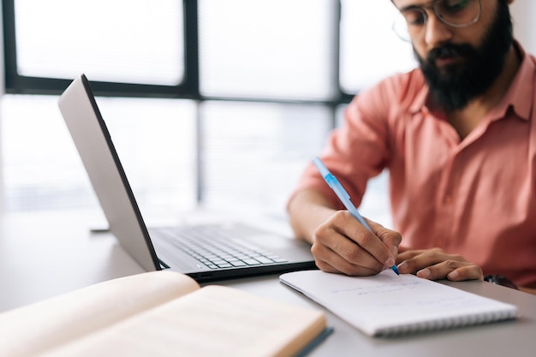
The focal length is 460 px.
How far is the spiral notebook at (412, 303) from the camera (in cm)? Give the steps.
Opposite edges: (280, 276), (516, 315)
Physical size ≈ 26.2 cm
Apparent size = sqrt((516 - 280)^2 + (315 - 276)^2) = 239 px
Depth = focal length * physical size / apparent size = 460 * 26.2 / 239 = 50.4 cm
